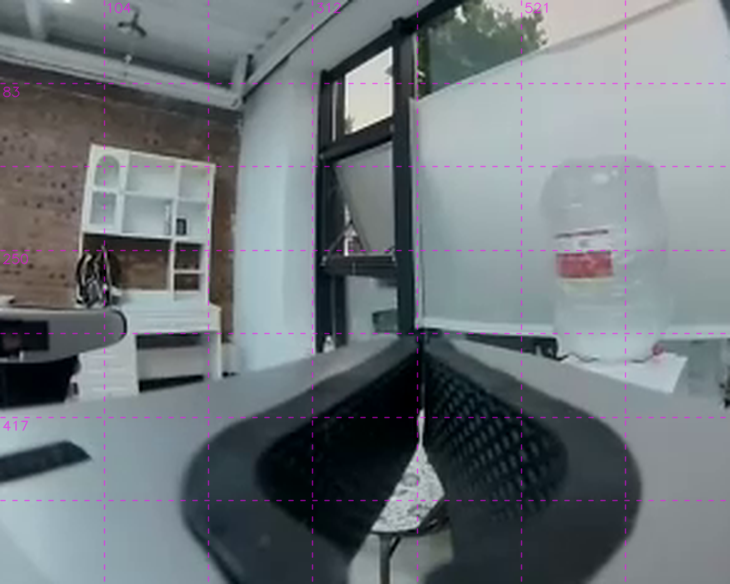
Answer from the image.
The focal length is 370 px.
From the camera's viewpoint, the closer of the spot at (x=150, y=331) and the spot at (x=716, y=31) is the spot at (x=716, y=31).
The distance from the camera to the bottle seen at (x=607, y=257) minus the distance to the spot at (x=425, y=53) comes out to -1.23 m.
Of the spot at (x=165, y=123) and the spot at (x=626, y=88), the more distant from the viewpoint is the spot at (x=165, y=123).
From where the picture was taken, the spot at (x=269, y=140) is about 2.85 m away.
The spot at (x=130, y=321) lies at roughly 2.54 m from the camera.
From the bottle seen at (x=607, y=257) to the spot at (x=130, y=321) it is 2.82 m.
